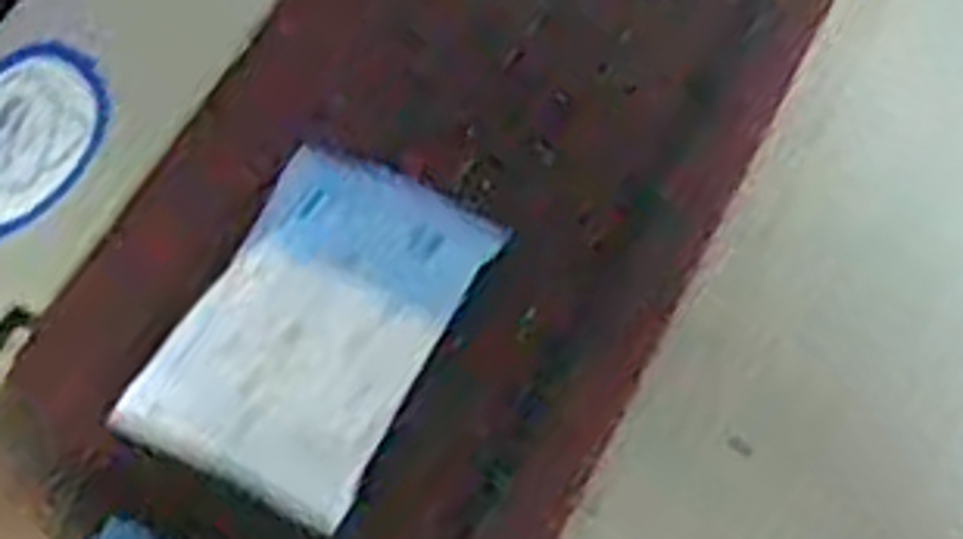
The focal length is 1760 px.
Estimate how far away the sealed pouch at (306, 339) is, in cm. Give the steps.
Edges: (398, 173), (220, 479)
Actual size ≈ 12.6 cm
Size in pixels = √((398 − 220)² + (479 − 173)²) = 354 px
Depth = focal length × actual size / size in pixels = 1760 × 12.6 / 354 = 62.6 cm
